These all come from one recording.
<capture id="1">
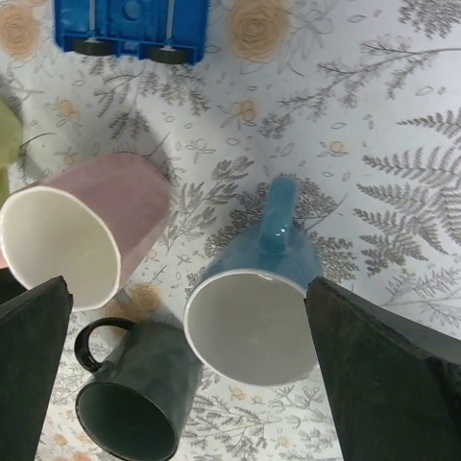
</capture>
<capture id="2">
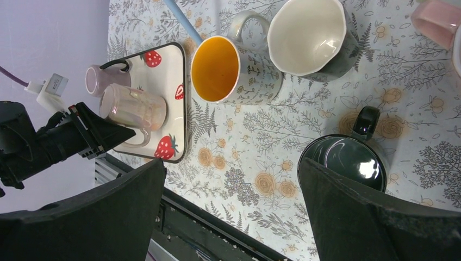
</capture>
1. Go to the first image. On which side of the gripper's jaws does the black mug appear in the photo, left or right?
Left
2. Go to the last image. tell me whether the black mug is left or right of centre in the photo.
Right
